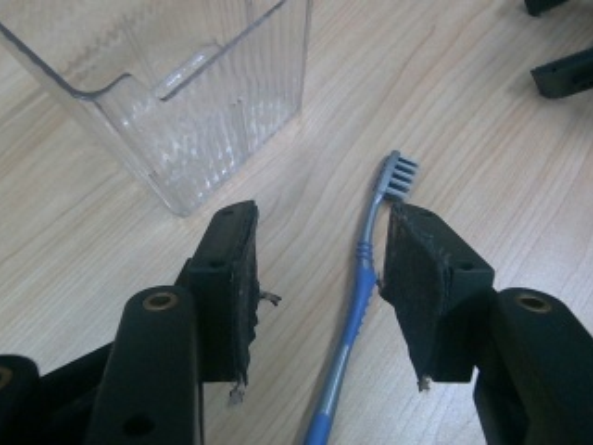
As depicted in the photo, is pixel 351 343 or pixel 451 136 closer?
pixel 351 343

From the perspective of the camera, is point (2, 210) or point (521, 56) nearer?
point (2, 210)

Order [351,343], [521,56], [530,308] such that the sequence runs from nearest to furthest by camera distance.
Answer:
[530,308] < [351,343] < [521,56]

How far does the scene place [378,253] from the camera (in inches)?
8.17

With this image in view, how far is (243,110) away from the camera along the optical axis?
0.19 meters

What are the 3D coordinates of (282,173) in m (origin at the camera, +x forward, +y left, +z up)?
(0.224, 0.008, 0.027)

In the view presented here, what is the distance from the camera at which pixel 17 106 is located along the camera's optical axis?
9.50 inches

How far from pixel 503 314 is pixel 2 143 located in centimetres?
27.2

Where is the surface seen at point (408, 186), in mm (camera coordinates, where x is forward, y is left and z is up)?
(209, -58, 19)

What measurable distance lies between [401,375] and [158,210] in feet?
0.48

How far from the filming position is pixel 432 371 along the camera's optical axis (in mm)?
81

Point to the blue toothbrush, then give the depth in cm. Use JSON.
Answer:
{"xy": [360, 306], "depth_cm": 19.2}

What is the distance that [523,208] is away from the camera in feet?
0.71

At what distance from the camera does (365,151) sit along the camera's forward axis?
0.751 ft

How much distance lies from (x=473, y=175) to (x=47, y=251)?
233mm

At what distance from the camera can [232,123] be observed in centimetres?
18.6

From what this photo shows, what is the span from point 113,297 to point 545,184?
0.773 feet

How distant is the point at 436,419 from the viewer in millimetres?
179
